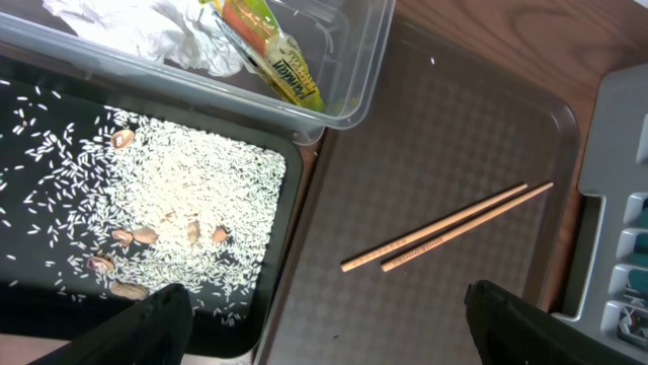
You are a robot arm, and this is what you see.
**Question:** How far must you still advance to be level with the black tray at (42, 314), in metres? A rough figure will do.
**Answer:** 0.11

**Question:** You're trying to reach the black tray at (42, 314). Move left or right?
**Answer:** left

**Question:** In the wrist camera, up or down from the end effector centerline, how far is the black tray at (42, 314), in metres? A rough figure will do. Positive means down.
**Answer:** 0.13

